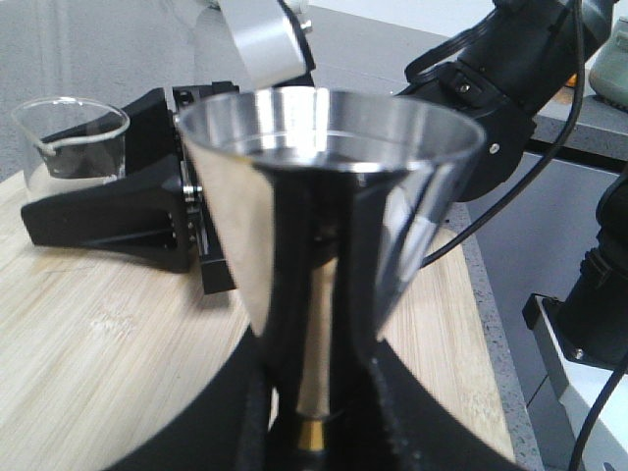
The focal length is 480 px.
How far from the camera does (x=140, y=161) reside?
27.3cm

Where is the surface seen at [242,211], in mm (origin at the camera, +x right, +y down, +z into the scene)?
(-10, -1, 67)

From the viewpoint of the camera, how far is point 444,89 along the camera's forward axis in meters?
0.270

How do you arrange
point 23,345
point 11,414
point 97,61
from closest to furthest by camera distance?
point 11,414, point 23,345, point 97,61

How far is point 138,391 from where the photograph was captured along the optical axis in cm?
18.3

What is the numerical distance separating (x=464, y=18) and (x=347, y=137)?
1.203 metres

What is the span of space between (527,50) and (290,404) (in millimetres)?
233

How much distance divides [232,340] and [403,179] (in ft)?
0.550

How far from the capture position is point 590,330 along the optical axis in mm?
398

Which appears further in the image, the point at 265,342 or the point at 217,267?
the point at 217,267

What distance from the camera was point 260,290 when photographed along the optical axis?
0.242 ft

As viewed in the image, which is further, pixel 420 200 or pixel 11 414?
pixel 11 414

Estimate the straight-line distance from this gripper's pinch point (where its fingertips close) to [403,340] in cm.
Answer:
12.7

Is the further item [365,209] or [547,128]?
[547,128]

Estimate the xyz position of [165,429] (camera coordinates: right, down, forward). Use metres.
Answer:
(-0.020, 0.028, 0.064)

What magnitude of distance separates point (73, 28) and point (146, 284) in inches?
21.56

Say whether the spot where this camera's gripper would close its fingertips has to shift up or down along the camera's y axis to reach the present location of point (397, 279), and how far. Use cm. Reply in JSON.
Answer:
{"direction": "up", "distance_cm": 2.3}

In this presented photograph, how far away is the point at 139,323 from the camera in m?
0.211

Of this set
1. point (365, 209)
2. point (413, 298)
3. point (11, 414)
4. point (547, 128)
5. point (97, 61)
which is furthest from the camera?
point (547, 128)

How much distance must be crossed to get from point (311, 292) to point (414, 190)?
20 millimetres

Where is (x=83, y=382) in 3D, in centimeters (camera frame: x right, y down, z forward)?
(-8.6, 6.2, 18.2)

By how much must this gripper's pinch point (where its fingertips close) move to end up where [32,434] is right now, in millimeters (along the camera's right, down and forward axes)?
(-93, 40, 46)

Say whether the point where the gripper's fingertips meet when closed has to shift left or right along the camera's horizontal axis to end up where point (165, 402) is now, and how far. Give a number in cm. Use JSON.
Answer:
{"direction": "left", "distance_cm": 5.5}

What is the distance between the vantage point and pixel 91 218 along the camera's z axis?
0.226 metres

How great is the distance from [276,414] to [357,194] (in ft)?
0.123

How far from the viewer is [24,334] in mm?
196

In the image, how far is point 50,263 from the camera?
0.764ft
